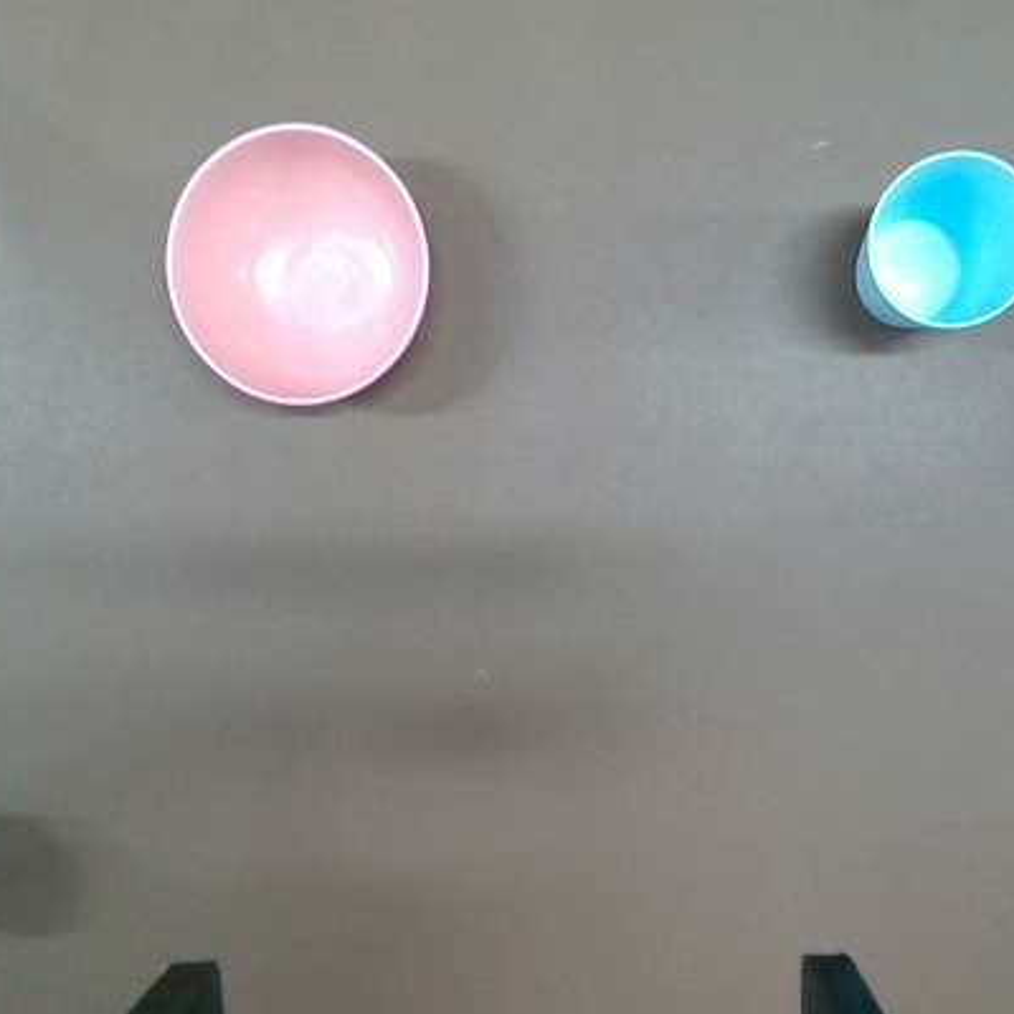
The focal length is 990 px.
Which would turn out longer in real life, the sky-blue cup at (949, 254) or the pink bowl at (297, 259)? pink bowl
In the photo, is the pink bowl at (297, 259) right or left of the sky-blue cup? left
